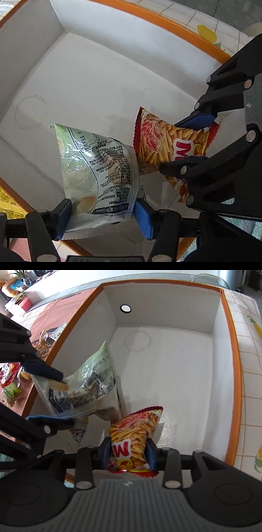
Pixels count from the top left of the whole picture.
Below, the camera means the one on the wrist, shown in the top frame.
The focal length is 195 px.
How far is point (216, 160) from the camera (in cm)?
11.0
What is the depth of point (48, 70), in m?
0.288
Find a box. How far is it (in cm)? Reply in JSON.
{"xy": [18, 47], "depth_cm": 23.4}
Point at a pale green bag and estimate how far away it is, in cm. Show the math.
Location: (99, 175)
Edges: (63, 181), (139, 176)
Apparent size = sqrt((139 - 63)^2 + (181 - 176)^2) = 76 px
True size: about 6.0 cm
Distance from the camera = focal length * true size / apparent size = 195 * 6.0 / 76 = 15.4 cm
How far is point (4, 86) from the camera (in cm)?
26.1
